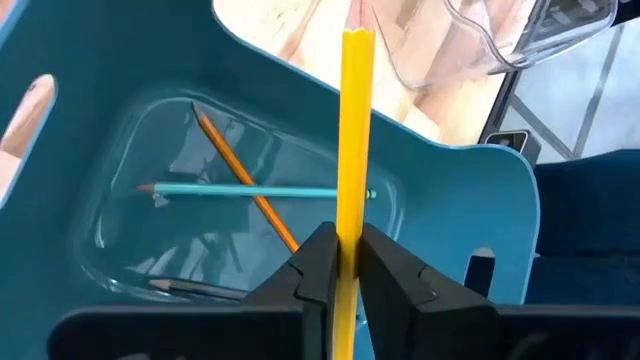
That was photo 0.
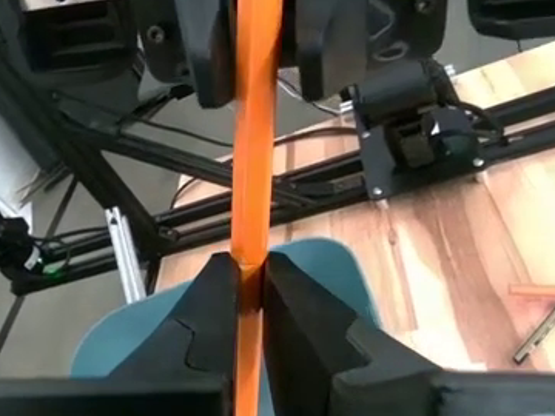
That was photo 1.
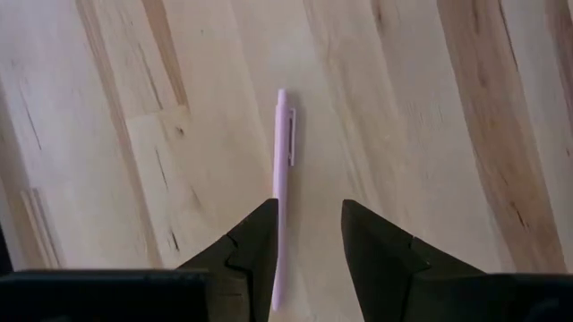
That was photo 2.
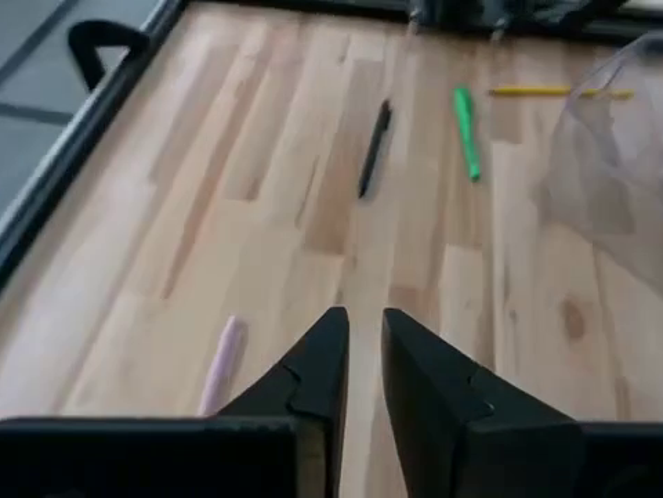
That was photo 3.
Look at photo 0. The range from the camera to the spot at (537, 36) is 39 cm.
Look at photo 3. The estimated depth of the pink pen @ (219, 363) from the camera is 34 cm.
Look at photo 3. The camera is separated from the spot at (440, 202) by 44 cm.
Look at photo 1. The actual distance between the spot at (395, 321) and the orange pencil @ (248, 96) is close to 44 cm.
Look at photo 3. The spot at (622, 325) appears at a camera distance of 37 cm.
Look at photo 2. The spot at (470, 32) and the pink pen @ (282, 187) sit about 16 cm from each other.
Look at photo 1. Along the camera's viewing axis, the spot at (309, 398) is 7 cm out.
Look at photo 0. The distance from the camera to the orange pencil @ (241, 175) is 23 cm.
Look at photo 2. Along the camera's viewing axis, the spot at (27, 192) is 19 cm out.
